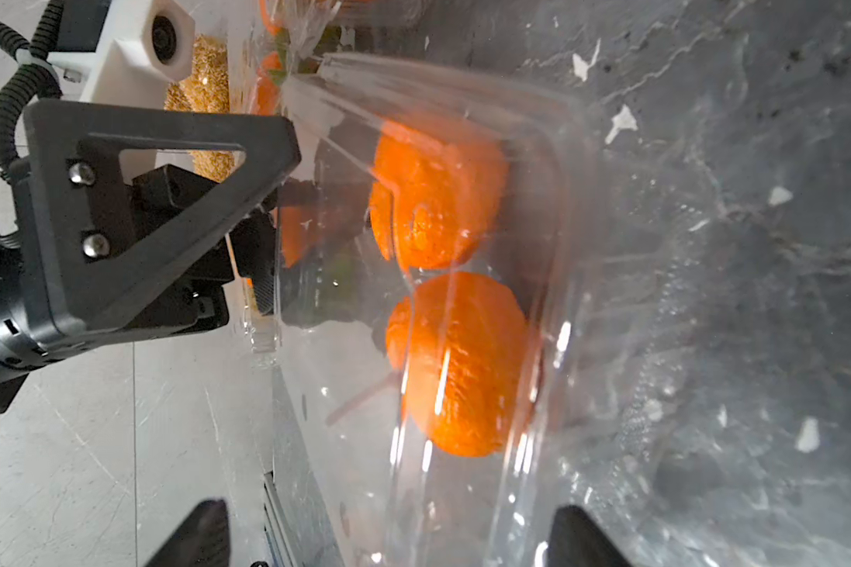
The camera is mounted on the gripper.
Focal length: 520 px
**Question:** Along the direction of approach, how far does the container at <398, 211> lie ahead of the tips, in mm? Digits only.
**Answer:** 97

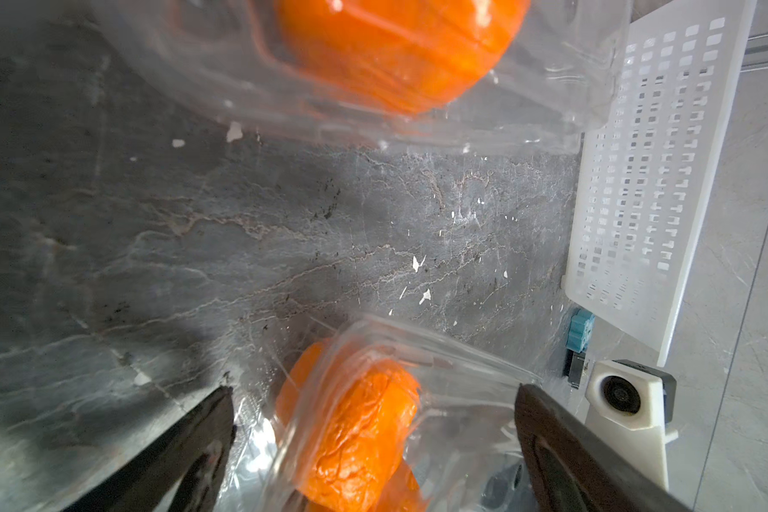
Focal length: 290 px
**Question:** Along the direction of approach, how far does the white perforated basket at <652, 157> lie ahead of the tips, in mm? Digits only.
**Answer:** 210

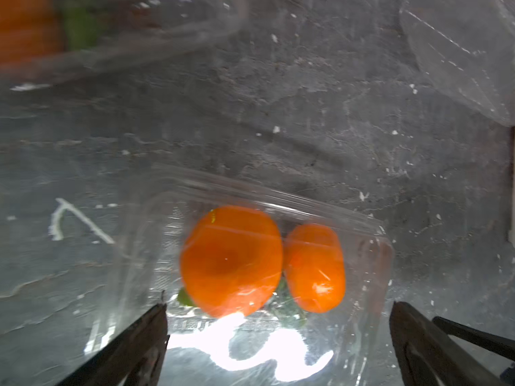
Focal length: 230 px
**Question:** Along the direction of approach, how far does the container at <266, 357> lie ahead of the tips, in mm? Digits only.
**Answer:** 60

